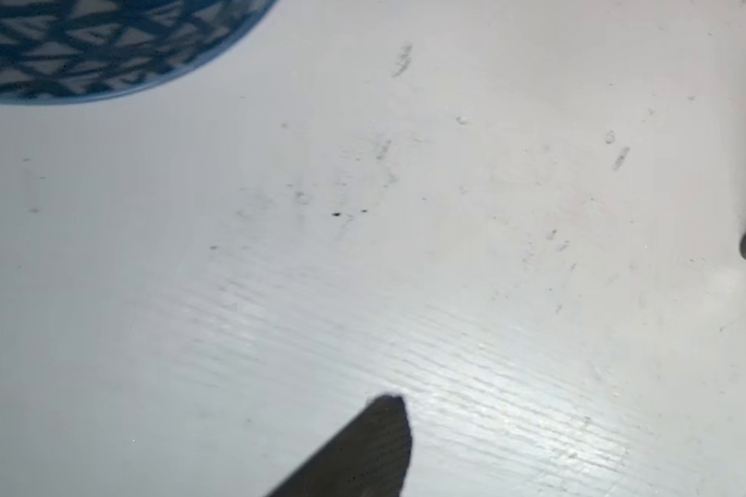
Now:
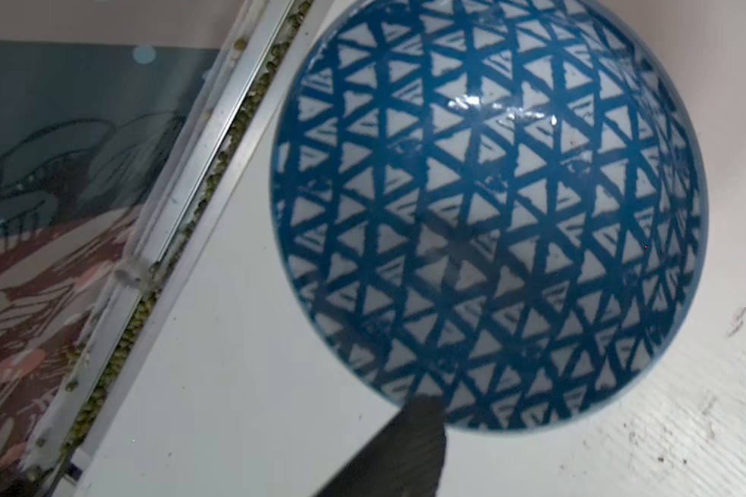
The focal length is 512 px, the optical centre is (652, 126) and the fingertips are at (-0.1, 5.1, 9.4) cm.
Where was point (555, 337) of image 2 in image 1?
[162, 41]
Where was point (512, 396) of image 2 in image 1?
[92, 73]
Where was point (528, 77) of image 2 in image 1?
out of view
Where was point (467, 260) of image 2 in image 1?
out of view
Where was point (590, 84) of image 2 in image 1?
out of view
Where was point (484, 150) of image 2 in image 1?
out of view
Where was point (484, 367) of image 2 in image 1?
[50, 61]
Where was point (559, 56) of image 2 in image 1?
out of view
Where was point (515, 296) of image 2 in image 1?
[104, 18]
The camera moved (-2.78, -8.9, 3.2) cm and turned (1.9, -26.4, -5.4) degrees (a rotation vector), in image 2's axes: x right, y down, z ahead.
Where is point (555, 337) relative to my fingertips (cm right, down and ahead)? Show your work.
Same point in image 1: (162, 41)
Lens distortion: small
Without the rotation = (162, 41) rotated by (-1.9, 26.4, 5.4) degrees = (499, 52)
Disparity in y = 52 - 337 = -285 px
Pixels from centre = 52 - 126 = -74 px
Depth = (focal length · move down - pixels from centre · move ahead) / disparity = (512 · (-8.9) - (-74) · 3.2) / (-285) = (-4556.8 - (-236.8)) / (-285) = -4320 / (-285) = 15.2 cm
Right of the camera ≈ -2.9 cm
Down from the camera ≈ 5.9 cm
From the fingertips = (right, down, depth) - fingertips = (-2.9, 5.9, 15.2) - (-0.1, 5.1, 9.4) = (-2.8, 0.8, 5.8) cm
Between the fingers? no
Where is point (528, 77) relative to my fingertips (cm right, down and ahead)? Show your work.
Same point in image 1: out of view, so can't triangulate
Depth ≈ 16.9 cm
Right of the camera = (x - centre x) · depth / focal length = (528 - 652) · 16.9 / 512 = -4.1 cm
Down from the camera = (y - centre y) · depth / focal length = (77 - 126) · 16.9 / 512 = -1.6 cm
From the fingertips = (right, down, depth) - fingertips = (-4.1, -1.6, 16.9) - (-0.1, 5.1, 9.4) = (-4.0, -6.7, 7.5) cm
Between the fingers? no
